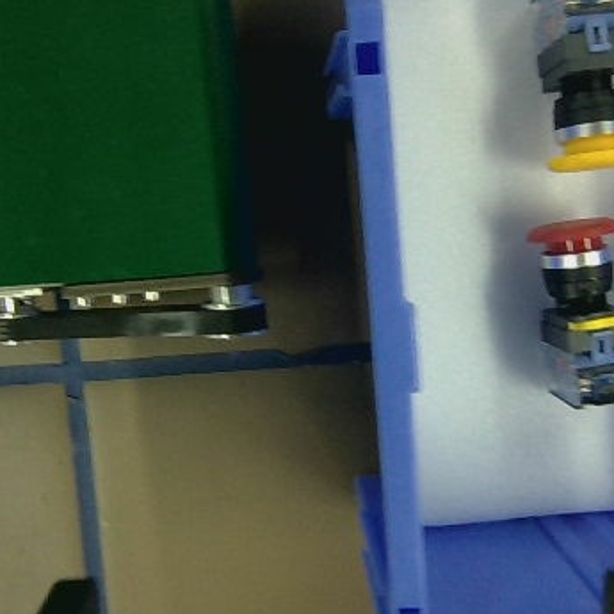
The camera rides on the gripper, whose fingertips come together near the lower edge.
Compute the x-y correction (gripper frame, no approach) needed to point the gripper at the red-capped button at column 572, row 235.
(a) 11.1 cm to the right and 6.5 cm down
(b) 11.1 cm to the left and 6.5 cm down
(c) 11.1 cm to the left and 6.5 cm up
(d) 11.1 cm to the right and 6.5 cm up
(d) 11.1 cm to the right and 6.5 cm up
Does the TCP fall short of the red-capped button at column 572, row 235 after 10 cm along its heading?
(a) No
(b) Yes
(b) Yes
